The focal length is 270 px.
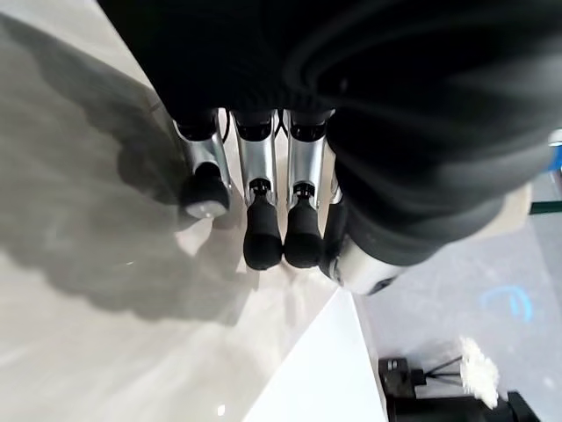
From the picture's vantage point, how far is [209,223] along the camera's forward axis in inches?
5.93

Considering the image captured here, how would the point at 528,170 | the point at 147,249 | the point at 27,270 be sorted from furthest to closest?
the point at 147,249, the point at 27,270, the point at 528,170

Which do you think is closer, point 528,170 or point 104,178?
point 528,170

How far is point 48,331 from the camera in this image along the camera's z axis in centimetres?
8.7

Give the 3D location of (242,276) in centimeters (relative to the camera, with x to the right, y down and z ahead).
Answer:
(-2.7, 3.1, 16.8)

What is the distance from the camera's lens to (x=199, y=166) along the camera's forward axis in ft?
0.422

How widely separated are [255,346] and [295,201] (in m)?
0.095

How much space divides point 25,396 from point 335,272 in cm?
11.2

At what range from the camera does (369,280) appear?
115mm

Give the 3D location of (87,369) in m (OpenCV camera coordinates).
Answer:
(-0.069, 0.049, 0.095)

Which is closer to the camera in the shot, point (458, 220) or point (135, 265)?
point (458, 220)

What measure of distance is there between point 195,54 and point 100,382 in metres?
0.111

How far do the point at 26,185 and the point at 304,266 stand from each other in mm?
108

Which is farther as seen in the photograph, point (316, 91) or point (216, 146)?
point (216, 146)

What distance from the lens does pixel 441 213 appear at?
6.7 centimetres

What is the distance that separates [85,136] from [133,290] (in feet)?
0.208

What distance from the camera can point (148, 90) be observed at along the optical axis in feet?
0.428

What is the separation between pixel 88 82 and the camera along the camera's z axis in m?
0.108

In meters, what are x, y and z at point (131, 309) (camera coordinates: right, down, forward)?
(-0.063, 0.033, 0.111)

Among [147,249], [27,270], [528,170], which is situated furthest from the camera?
[147,249]

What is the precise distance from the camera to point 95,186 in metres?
0.107

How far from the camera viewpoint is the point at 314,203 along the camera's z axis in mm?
147

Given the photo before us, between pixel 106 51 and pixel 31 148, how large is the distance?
55 mm
